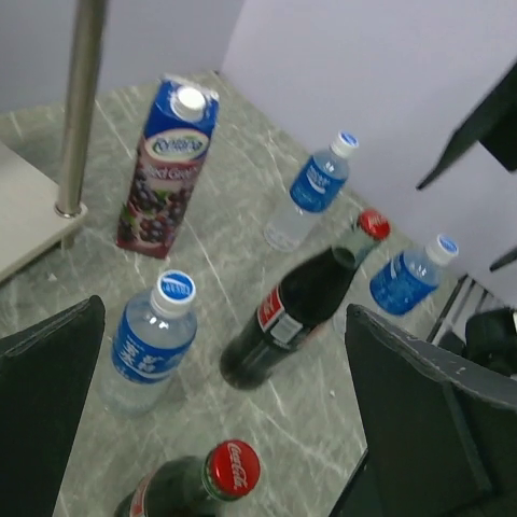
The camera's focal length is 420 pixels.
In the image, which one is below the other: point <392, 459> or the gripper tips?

Point <392, 459>

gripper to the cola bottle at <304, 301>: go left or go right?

Right

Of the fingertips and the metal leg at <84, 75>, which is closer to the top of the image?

The metal leg at <84, 75>

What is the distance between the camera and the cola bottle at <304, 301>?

37.7 cm

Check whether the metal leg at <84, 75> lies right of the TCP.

No

